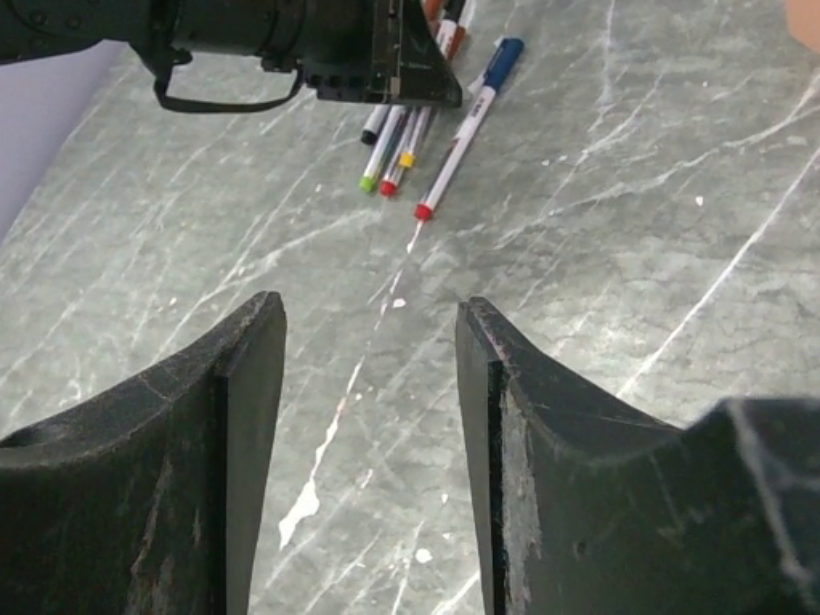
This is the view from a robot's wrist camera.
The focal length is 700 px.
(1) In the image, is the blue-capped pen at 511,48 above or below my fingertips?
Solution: The blue-capped pen at 511,48 appears above the fingertips in the image.
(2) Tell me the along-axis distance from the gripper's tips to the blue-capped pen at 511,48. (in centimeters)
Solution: About 30.9 cm, forward only.
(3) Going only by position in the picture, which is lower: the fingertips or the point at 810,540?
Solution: In the picture, the point at 810,540 appears lower than the fingertips.
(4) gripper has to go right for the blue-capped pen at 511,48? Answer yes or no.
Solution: yes
